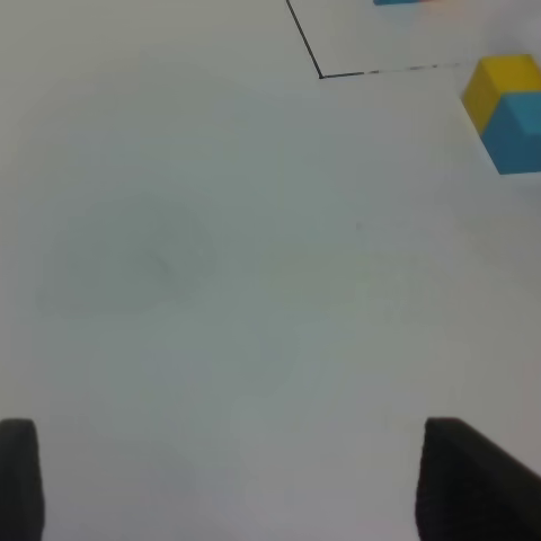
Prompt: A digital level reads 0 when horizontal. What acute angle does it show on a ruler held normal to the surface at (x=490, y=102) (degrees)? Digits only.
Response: 2

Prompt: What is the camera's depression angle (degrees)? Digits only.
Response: 56

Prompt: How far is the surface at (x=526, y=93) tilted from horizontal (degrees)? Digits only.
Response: 5

